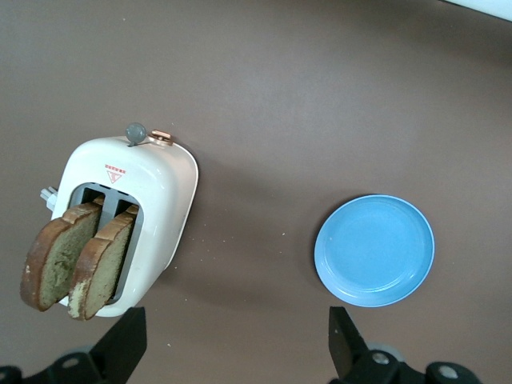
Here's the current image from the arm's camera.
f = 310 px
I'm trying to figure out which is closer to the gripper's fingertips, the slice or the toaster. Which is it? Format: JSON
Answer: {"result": "slice"}
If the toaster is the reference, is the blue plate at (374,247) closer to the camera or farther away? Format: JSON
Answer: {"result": "farther"}
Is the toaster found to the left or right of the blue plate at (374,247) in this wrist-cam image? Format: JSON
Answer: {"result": "left"}
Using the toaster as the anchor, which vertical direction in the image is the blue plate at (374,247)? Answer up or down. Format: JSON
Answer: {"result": "down"}
